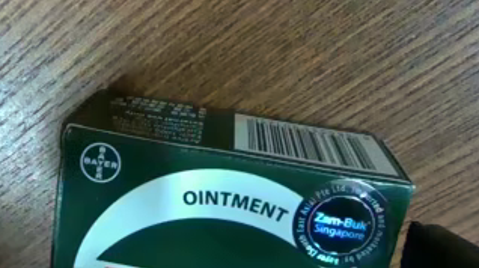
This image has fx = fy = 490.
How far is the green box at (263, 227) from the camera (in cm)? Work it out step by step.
Real span ~ 6.4 cm
Opposite edges: (55, 212), (395, 238)
Apparent span = sqrt((395 - 55)**2 + (238 - 212)**2) = 341 px
Depth = focal length * real span / apparent span = 490 * 6.4 / 341 = 9.2 cm
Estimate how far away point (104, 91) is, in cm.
11.6
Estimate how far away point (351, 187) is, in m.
0.09
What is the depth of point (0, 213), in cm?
12.9
